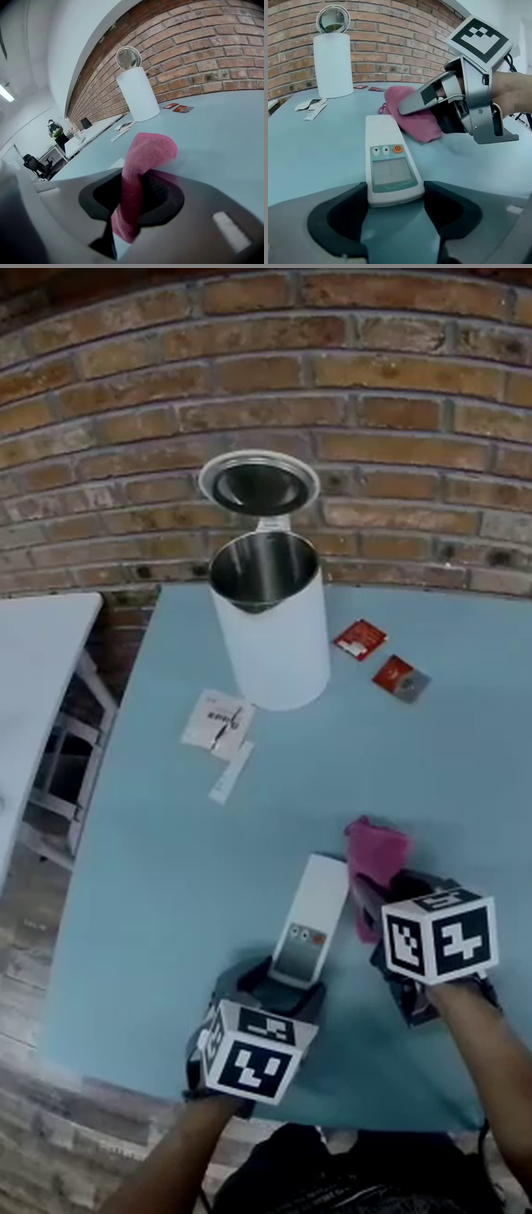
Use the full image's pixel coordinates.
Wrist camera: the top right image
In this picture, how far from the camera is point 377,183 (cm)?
9.1 cm
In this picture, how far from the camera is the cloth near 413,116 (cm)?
17.0 cm
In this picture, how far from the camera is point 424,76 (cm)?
71.1 cm
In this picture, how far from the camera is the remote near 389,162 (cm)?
11.3 cm
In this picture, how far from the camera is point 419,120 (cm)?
16.7 cm
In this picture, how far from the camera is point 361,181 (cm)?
9.4 cm
